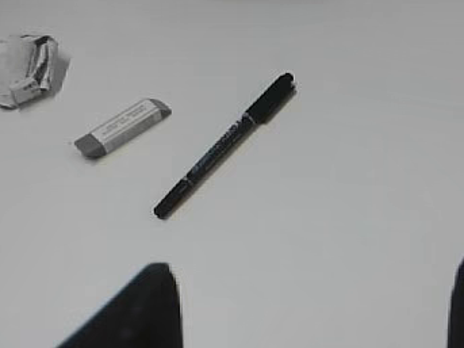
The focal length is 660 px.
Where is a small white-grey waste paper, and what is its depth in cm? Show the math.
Position in the image: (20, 62)
Opposite edges: (20, 35), (20, 104)
Size in the image = 104 - 35 = 69 px
Physical size ≈ 4.8 cm
Depth = focal length · physical size / size in the image = 660 · 4.8 / 69 = 45.9 cm
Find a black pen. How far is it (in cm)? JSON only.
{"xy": [267, 104], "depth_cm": 44.5}
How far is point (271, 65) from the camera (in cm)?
48.0
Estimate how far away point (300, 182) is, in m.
0.417
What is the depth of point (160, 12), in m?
0.513
